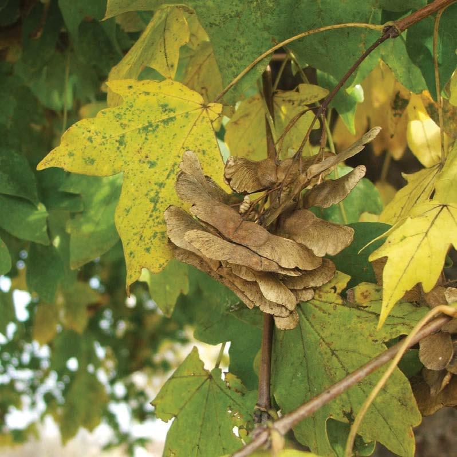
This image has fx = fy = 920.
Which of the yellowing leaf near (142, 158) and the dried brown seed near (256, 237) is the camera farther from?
The yellowing leaf.
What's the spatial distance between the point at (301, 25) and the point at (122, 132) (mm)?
Approximately 83 millimetres.
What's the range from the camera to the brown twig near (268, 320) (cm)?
Approximately 34.6 centimetres.
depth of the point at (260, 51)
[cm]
Approximately 36.4 centimetres.
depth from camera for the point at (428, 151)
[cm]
Approximately 46.1 centimetres.
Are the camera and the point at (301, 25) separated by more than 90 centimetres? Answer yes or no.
No.
